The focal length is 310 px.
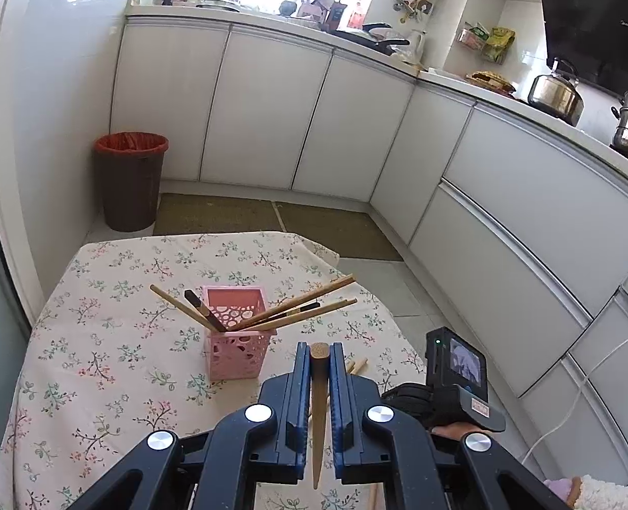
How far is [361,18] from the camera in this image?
1.384 m

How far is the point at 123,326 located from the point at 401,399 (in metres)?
0.375

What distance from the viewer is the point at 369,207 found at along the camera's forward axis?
154.1 centimetres

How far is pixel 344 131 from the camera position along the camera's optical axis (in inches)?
49.27

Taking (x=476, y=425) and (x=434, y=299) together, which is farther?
(x=434, y=299)

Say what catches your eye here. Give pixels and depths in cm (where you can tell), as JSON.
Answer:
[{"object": "red liner", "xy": [132, 142]}, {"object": "wooden chopstick", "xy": [318, 417]}, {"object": "pink perforated holder", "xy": [237, 345], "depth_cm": 33.2}]

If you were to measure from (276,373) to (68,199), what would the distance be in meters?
0.777

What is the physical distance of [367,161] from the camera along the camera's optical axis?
4.496ft

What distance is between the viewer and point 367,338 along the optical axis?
50.3 centimetres

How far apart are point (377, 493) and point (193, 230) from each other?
3.270 ft

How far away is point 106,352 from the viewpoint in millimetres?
335

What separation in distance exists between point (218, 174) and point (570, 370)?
1.373 metres

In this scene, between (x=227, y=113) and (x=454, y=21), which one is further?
(x=454, y=21)

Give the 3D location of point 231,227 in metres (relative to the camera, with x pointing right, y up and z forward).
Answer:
(-0.307, 0.104, 1.140)

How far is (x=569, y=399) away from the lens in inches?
20.79

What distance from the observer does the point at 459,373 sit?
0.909 ft

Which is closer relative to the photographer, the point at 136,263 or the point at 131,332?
the point at 131,332

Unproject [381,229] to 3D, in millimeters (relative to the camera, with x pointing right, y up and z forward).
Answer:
(318, 126, 1477)
